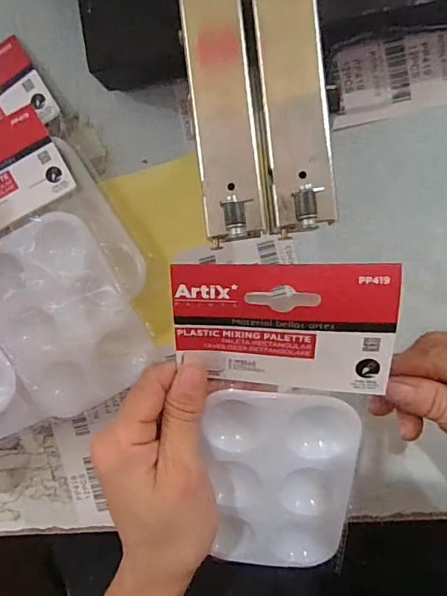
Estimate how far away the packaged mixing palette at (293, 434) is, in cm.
23.8
